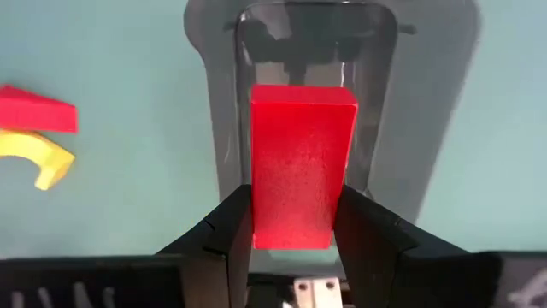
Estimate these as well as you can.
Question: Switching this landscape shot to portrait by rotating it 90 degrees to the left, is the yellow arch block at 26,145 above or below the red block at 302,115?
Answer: Below.

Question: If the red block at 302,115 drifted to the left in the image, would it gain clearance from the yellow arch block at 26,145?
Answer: No.

